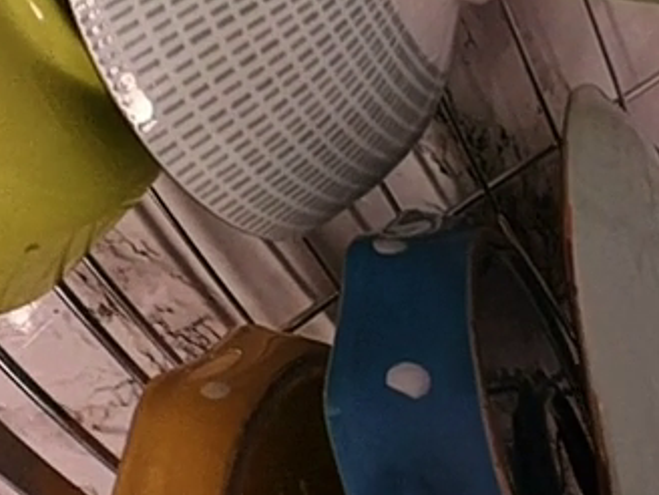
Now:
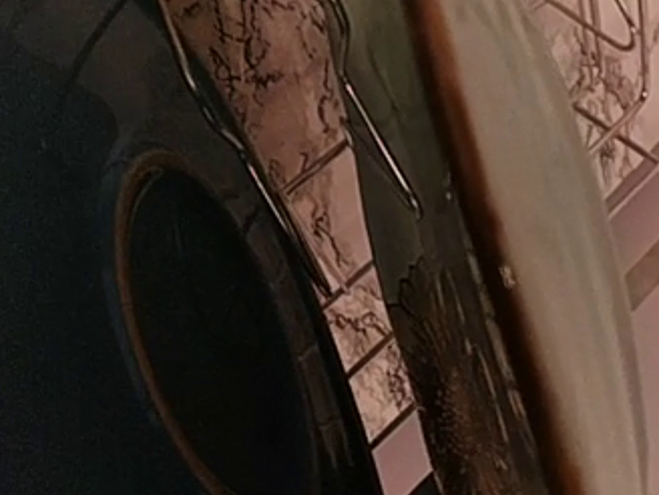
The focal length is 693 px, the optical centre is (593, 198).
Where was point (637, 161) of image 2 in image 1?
out of view
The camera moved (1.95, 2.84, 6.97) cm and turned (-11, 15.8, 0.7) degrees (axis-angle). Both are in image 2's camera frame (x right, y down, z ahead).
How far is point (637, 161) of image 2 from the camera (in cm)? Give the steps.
In image 1: out of view, so can't triangulate
Estimated depth ~ 46.5 cm
